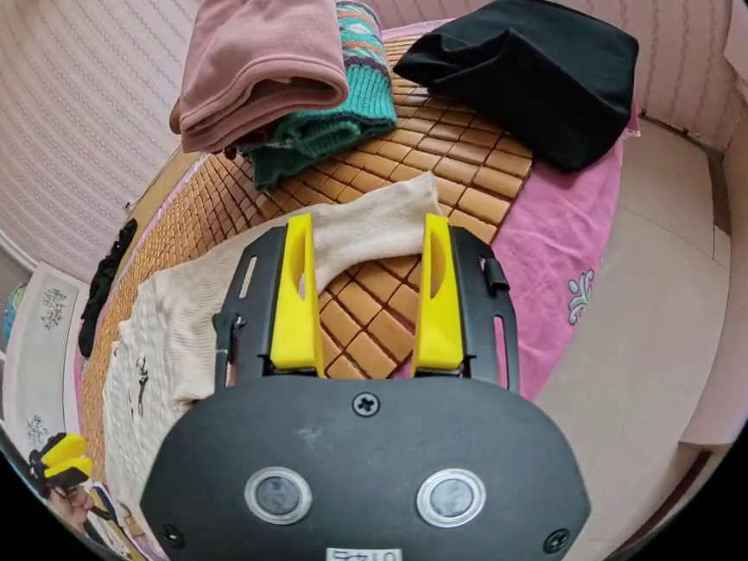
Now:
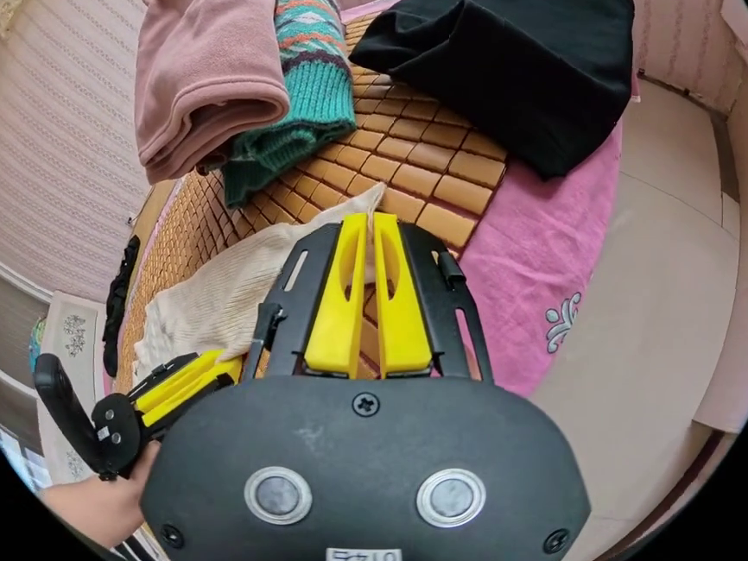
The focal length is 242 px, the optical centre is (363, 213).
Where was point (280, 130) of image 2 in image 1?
[328, 119]
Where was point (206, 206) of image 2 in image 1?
[223, 191]
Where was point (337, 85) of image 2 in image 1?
[381, 90]
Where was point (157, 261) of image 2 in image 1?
[157, 243]
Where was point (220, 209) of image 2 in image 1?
[242, 193]
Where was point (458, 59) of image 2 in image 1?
[501, 75]
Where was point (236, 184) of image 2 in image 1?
[268, 167]
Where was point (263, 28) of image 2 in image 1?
[331, 25]
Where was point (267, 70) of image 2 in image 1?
[334, 59]
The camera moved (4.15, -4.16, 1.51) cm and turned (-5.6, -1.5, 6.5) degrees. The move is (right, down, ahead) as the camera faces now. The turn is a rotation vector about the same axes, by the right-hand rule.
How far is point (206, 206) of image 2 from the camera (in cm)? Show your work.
In image 1: (223, 191)
Lens distortion: too large to triangulate
Estimated depth ~ 44.5 cm
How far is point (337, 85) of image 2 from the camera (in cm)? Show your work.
In image 1: (381, 90)
Lens distortion: too large to triangulate
Estimated depth ~ 25.1 cm
